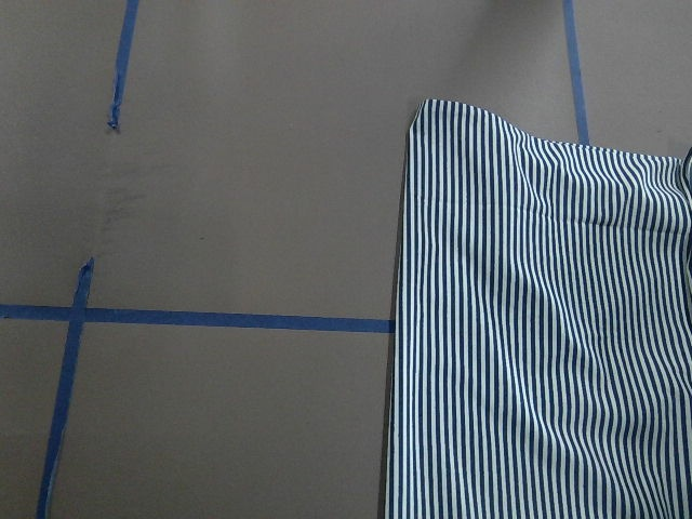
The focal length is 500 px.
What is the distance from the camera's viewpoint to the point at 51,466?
1.093ft

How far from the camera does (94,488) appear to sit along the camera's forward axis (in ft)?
1.090

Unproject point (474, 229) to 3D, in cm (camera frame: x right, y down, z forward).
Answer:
(10.2, -2.6, 40.3)

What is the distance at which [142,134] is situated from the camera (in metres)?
0.402

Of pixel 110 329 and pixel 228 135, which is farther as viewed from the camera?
pixel 228 135

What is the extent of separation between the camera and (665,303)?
1.327ft

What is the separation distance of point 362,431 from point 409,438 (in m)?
0.033

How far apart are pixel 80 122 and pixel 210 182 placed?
0.115m

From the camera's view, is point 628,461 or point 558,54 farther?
point 558,54

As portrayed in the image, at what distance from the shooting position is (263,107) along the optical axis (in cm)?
41.9

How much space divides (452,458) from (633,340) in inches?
6.79

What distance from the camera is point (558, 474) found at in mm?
361

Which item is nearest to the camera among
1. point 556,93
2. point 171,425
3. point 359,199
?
point 171,425

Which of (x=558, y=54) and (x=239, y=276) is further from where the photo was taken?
(x=558, y=54)

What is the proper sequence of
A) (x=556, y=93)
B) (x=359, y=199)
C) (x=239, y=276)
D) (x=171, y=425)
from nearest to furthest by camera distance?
(x=171, y=425), (x=239, y=276), (x=359, y=199), (x=556, y=93)

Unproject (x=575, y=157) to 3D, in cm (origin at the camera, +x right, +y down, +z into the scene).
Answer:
(19.7, -9.1, 43.3)

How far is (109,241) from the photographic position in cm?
37.7

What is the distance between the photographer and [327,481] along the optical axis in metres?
0.347

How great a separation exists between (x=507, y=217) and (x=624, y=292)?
0.364 feet

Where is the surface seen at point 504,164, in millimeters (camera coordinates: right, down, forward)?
(131, -81, 417)

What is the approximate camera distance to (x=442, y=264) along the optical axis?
1.308ft

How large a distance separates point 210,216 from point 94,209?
0.087 m

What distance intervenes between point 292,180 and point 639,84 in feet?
1.097
